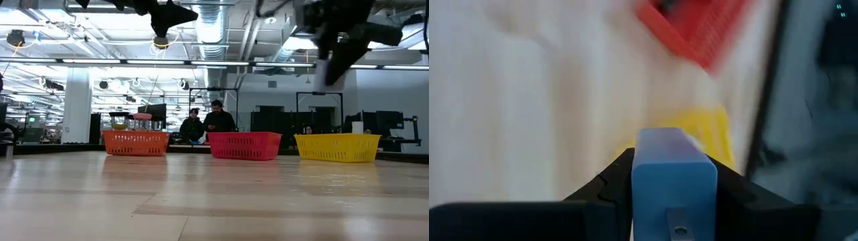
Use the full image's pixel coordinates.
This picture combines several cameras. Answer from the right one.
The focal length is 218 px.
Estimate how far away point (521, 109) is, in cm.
20.3
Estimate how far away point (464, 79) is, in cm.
17.7
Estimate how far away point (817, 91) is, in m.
0.426
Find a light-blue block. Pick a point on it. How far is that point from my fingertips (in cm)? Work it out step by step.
Where the fingertips would meet: at (665, 158), depth ≈ 10.9 cm
Light-blue block: at (674, 175), depth ≈ 7.0 cm
Ahead = object depth − fingertip depth = 7.0 − 10.9 = -3.9 cm
Right of the fingertips ≈ -0.1 cm
Down from the fingertips ≈ -0.1 cm
Total distance = √(ahead² + right² + down²) = √((-3.9)² + (-0.1)² + (-0.1)²) = 3.9 cm
